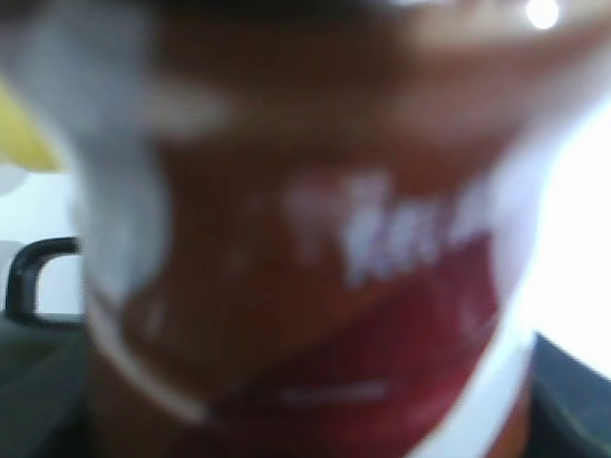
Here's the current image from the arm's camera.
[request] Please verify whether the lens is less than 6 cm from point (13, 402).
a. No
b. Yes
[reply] a
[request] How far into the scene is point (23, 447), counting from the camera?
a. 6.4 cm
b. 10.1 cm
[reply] a
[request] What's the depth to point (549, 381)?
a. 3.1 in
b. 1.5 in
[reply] a
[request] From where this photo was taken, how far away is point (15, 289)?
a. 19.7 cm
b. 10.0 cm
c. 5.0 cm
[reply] a
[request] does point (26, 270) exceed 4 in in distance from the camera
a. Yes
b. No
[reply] a
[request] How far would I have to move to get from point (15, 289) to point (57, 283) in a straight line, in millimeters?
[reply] 19 mm
